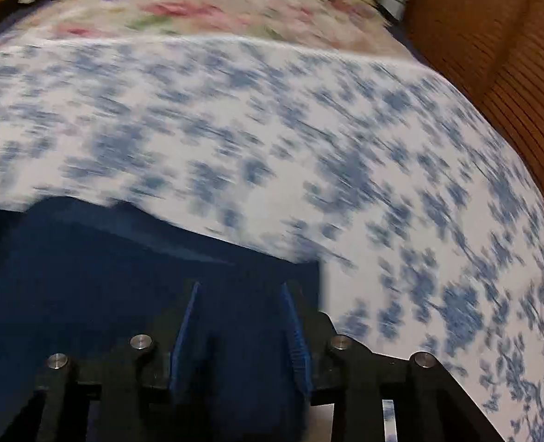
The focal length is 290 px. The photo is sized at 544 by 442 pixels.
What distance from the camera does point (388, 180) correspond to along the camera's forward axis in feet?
1.090

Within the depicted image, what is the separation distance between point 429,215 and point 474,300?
115 millimetres

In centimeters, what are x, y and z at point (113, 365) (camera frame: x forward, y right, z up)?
(6.6, -4.4, -4.2)

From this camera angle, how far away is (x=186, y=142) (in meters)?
0.306

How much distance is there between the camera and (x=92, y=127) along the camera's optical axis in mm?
292

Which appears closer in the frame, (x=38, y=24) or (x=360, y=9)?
(x=38, y=24)

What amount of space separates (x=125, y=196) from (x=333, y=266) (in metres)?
0.206

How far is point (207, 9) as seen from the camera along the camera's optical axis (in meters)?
0.709

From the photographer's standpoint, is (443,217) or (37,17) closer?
(443,217)

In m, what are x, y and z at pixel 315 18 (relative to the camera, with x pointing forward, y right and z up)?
(0.835, 0.174, 0.716)

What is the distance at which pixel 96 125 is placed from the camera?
0.971 ft

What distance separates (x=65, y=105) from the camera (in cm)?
30.7

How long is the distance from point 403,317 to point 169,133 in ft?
1.040

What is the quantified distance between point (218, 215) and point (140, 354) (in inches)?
7.70

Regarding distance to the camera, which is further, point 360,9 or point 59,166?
point 360,9

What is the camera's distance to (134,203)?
0.247m

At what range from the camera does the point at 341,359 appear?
7.8 centimetres
